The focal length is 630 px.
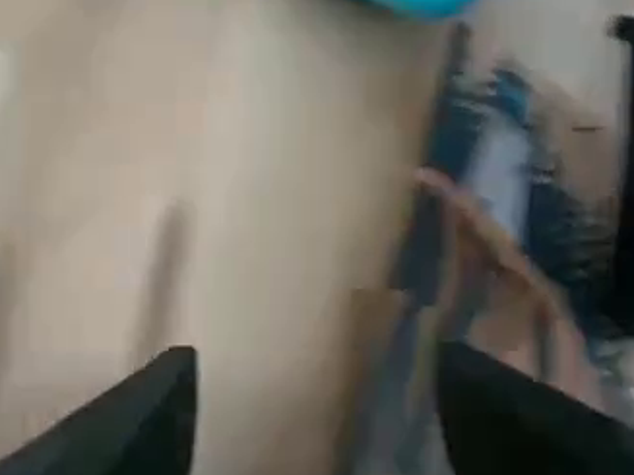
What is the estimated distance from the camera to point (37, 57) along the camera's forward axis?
0.425 feet

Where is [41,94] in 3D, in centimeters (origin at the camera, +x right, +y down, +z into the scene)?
(-5.8, -3.0, 12.8)

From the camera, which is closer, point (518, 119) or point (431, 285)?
point (431, 285)

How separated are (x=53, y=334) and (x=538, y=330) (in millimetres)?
115

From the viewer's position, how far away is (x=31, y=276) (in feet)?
0.386

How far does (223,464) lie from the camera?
129 mm

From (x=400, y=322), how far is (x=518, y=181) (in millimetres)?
70

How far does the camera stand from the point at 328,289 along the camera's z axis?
0.509ft

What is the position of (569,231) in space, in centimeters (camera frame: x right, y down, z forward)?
(7.3, -0.1, 18.9)

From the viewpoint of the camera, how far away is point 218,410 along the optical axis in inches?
5.19

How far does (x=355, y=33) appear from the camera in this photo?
182 millimetres

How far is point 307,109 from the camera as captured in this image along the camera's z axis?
166 mm

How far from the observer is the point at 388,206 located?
17.3 centimetres

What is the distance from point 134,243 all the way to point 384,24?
10.4 centimetres

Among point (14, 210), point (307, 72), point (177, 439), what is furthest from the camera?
point (307, 72)

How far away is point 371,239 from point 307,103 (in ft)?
0.129

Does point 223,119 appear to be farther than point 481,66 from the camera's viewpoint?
No

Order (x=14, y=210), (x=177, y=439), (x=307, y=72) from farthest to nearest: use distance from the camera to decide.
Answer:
(x=307, y=72), (x=14, y=210), (x=177, y=439)

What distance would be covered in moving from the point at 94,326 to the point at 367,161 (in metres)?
0.086

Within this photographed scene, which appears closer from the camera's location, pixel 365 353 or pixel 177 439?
pixel 177 439

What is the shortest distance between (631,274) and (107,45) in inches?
5.70

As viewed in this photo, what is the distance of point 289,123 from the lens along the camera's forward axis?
0.531ft

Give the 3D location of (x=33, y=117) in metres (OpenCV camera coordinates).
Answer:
(-0.058, -0.025, 0.126)
